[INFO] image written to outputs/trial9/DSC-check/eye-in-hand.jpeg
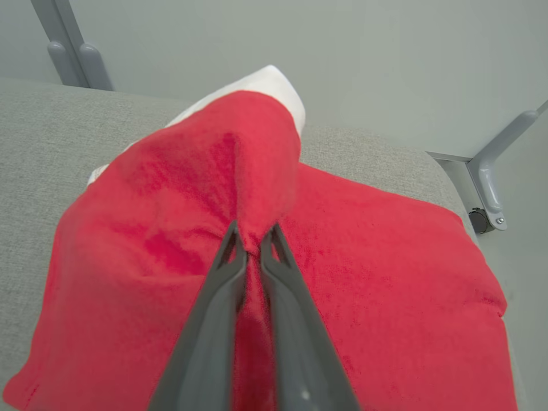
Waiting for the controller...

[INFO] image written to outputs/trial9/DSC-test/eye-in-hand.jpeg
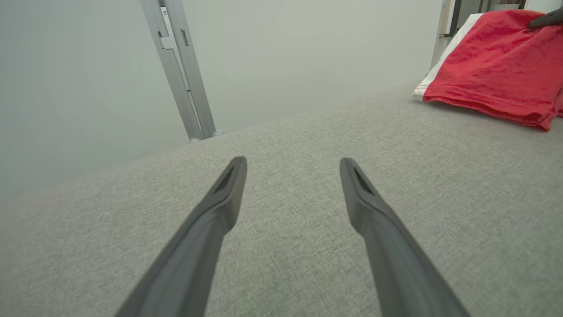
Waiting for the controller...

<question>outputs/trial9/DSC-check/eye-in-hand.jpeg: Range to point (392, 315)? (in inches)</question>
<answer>Roughly 7.6 inches.</answer>
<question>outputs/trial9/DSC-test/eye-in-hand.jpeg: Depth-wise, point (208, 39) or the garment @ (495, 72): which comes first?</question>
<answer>The garment @ (495, 72).</answer>
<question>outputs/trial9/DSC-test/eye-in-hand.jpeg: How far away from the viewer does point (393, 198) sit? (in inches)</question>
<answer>Roughly 6.6 inches.</answer>
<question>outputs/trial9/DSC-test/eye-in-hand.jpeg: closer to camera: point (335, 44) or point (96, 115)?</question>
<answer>Point (96, 115).</answer>
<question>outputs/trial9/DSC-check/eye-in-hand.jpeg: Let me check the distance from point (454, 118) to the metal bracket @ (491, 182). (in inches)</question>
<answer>Roughly 8.4 inches.</answer>
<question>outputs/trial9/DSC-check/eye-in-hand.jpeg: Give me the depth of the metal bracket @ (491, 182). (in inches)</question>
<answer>Roughly 29.6 inches.</answer>
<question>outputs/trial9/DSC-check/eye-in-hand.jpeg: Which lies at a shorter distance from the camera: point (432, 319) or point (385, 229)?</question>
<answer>Point (432, 319).</answer>
